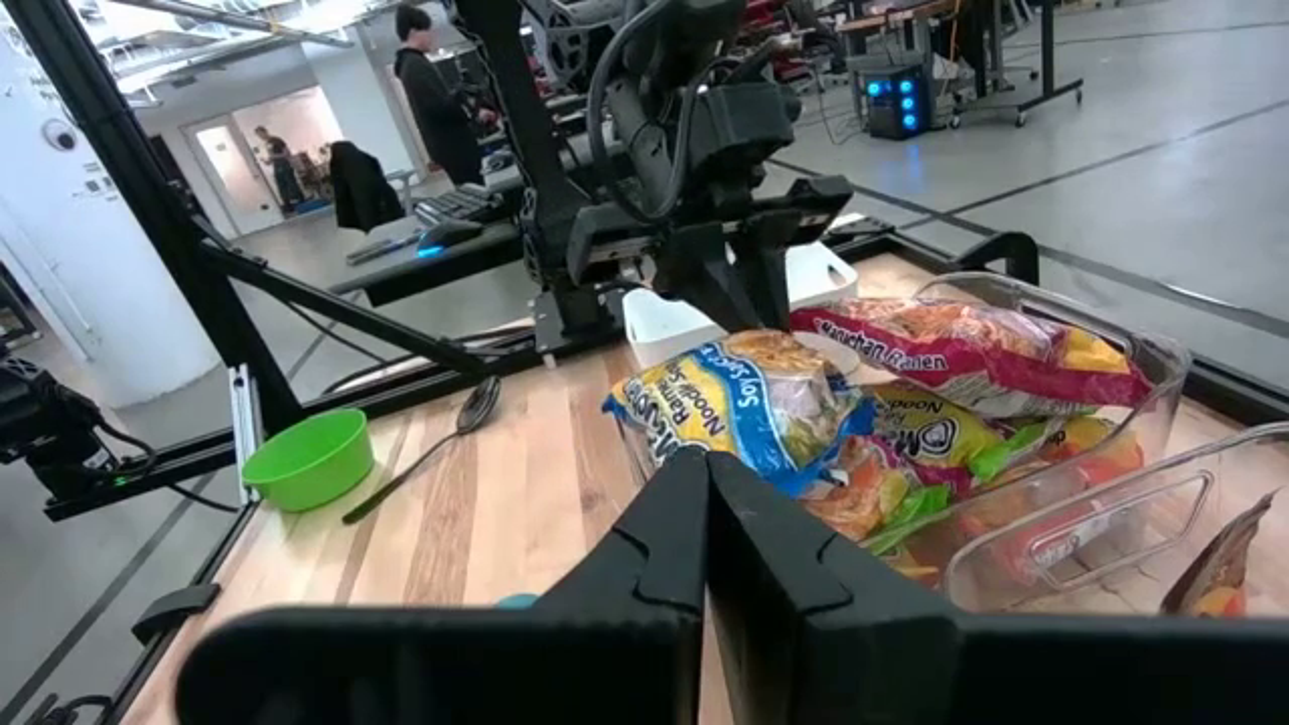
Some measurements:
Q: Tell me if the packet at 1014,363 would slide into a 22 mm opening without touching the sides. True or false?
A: false
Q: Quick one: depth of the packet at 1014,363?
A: The packet at 1014,363 sits about 281 mm away.
